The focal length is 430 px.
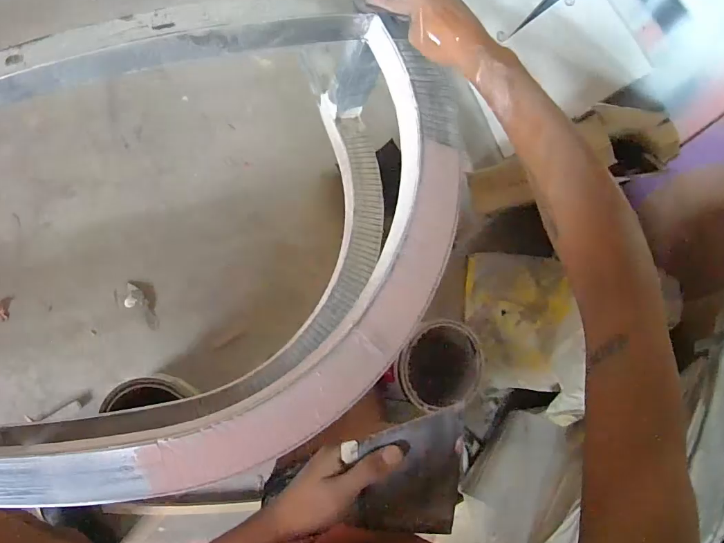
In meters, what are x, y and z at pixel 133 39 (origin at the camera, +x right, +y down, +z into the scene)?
(-0.222, -0.237, 0.337)

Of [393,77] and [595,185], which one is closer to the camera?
[595,185]

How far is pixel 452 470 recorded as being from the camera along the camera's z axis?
1.072ft

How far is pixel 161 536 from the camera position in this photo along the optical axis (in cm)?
66.7

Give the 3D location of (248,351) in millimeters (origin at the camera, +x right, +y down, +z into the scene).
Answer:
(-216, 160, 805)

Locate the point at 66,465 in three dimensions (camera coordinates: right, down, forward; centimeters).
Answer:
(-21.3, 16.3, 24.6)

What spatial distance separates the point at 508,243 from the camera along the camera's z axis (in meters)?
0.97

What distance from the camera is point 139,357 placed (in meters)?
0.72

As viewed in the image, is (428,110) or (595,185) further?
(428,110)

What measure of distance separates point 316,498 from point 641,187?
37.87 inches

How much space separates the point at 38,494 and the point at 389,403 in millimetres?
587

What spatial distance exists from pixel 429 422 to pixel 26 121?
99.1 centimetres

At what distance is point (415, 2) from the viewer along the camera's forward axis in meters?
0.37

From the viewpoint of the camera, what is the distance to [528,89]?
13.88 inches

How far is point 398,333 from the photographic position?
1.193 ft

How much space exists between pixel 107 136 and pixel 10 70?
0.52m

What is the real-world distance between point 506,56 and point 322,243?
61.2 cm

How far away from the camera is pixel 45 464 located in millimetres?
238

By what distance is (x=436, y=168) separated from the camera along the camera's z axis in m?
0.41

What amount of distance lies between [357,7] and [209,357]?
0.65 metres
